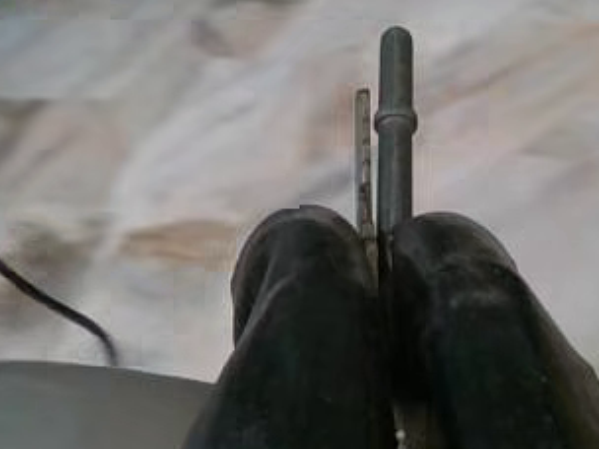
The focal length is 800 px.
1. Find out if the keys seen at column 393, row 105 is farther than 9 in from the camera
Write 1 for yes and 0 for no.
0
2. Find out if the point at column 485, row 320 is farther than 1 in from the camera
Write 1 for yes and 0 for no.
1
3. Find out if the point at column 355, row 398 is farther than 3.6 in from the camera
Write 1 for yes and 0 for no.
0
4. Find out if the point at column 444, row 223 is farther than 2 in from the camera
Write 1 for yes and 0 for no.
1
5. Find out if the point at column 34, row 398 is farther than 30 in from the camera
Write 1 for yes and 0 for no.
0
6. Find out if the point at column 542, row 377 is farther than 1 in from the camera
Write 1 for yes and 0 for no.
1
